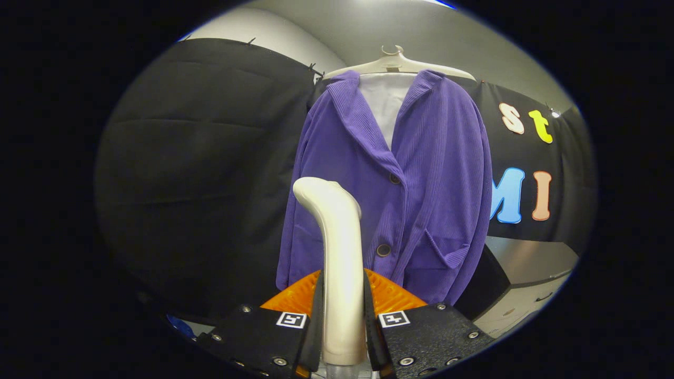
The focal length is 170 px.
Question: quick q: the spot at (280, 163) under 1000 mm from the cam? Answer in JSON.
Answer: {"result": true}

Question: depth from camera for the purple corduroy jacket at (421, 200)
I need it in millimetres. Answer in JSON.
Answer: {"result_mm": 219}

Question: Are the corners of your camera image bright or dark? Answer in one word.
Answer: Dark

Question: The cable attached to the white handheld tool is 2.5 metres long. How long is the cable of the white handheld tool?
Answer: 2.5 metres

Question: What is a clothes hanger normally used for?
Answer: It is used to hang up clothes so they keep their shape and don't crease.

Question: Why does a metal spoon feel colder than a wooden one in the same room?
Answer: Metal conducts heat away from your hand faster than wood does.

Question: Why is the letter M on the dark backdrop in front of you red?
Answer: The letter M is actually blue, not red.

